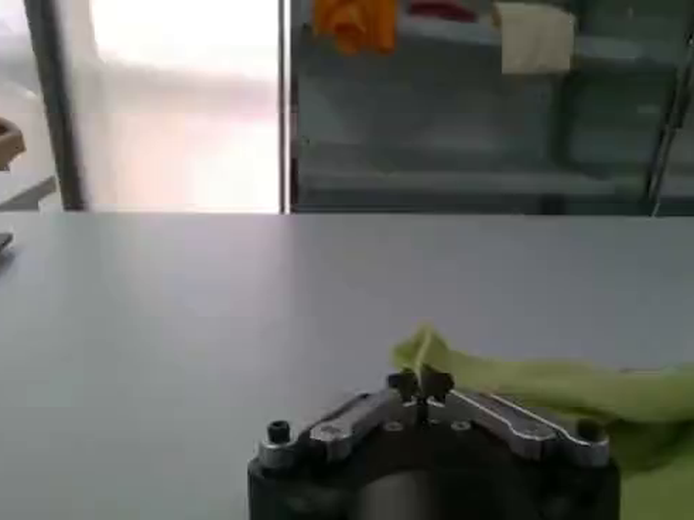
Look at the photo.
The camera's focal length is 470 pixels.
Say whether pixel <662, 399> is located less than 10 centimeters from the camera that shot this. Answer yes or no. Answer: no
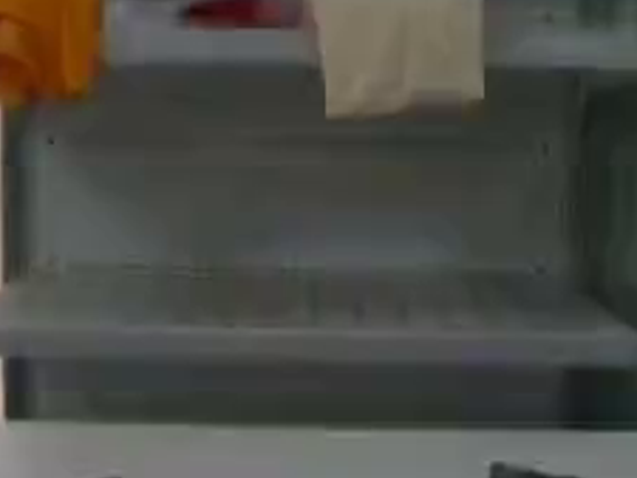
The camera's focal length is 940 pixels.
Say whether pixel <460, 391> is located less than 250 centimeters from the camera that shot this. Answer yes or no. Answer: yes
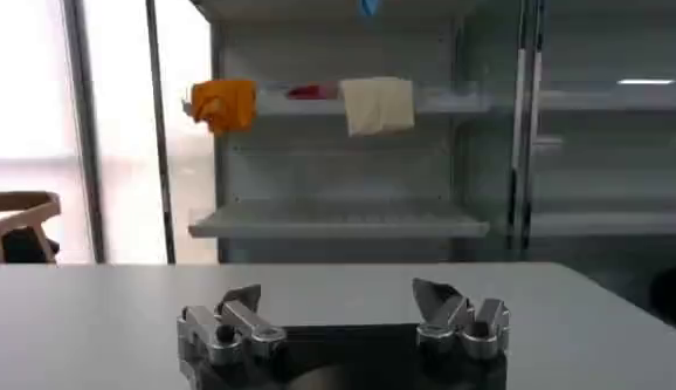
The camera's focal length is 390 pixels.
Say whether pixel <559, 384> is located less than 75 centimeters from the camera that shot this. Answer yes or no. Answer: yes
